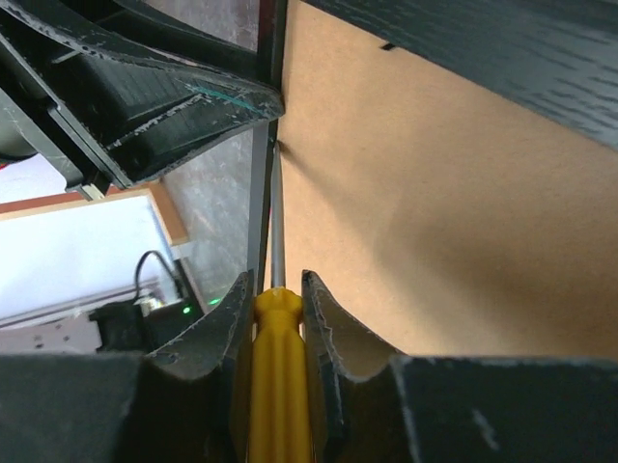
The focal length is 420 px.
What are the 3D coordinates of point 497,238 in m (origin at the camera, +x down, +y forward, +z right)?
(0.002, 0.108, 0.047)

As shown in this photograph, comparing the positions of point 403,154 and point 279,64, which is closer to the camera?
point 403,154

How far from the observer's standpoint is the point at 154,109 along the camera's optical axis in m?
0.186

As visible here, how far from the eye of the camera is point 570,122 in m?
0.086

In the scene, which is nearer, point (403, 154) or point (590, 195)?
point (590, 195)

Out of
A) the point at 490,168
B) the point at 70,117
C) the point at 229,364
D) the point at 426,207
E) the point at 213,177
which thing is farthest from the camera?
the point at 213,177

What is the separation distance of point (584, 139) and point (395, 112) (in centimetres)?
5.8

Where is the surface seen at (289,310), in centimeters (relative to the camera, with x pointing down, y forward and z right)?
(2.4, 12.7, -0.6)

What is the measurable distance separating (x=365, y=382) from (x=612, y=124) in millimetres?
71

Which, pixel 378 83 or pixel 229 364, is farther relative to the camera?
pixel 378 83

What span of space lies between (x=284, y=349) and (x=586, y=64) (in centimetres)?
9.3

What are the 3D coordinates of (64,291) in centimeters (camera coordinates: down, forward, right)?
(12.6, 83.6, -51.1)

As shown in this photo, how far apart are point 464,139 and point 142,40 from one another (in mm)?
155

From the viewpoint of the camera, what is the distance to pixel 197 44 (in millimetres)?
198

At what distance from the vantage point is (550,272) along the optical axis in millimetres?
97

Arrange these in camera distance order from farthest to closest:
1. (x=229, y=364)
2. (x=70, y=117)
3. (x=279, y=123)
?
(x=279, y=123) → (x=70, y=117) → (x=229, y=364)

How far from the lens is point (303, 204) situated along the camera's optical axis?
0.667 ft

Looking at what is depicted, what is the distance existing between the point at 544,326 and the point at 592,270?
20 millimetres

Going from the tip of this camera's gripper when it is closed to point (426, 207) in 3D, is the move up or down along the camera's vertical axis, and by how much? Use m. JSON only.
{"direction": "up", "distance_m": 0.025}

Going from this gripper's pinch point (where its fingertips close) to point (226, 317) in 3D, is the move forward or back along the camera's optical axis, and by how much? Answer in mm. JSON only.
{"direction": "back", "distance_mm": 52}

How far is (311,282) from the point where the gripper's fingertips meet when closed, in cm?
2.5

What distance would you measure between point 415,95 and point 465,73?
22 millimetres

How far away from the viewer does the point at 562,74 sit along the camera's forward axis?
8.6 centimetres

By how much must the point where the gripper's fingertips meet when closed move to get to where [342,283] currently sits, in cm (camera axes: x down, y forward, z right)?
(0.6, 3.7, 2.5)

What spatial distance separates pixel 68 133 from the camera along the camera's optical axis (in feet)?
0.579

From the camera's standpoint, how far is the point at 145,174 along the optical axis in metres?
0.205

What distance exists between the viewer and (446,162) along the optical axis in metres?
0.120
